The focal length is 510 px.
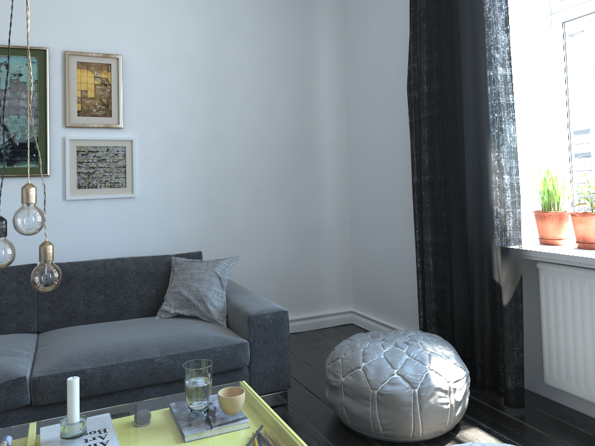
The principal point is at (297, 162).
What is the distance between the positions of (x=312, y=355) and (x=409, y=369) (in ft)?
4.14

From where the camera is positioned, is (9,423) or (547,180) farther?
(547,180)

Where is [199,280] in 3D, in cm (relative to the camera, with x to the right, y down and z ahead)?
(-56, 68, 292)

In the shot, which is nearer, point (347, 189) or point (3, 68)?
point (3, 68)

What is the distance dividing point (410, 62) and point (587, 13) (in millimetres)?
987

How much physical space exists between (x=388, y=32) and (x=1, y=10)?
253 centimetres

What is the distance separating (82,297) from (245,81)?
185cm

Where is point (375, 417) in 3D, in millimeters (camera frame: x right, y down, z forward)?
(331, 1080, 2164)

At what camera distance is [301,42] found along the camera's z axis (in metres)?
4.05

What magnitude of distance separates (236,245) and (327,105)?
4.33ft

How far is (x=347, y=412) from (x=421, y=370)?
38 cm

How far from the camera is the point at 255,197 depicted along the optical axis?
150 inches

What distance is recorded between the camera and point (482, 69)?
8.77 ft

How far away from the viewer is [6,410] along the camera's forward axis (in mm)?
2079

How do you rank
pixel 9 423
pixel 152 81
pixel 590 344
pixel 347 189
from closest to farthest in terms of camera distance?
pixel 9 423 → pixel 590 344 → pixel 152 81 → pixel 347 189

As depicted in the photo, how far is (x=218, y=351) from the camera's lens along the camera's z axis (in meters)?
2.44

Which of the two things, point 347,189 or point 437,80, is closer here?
point 437,80

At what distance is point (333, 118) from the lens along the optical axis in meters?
4.13

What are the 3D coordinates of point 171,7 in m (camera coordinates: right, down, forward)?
(-0.89, -1.10, 3.63)

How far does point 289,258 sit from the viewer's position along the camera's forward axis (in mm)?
3905

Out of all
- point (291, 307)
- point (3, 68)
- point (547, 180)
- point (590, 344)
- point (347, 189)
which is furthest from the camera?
point (347, 189)

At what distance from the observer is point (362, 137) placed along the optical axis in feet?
13.0

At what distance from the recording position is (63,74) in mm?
3304
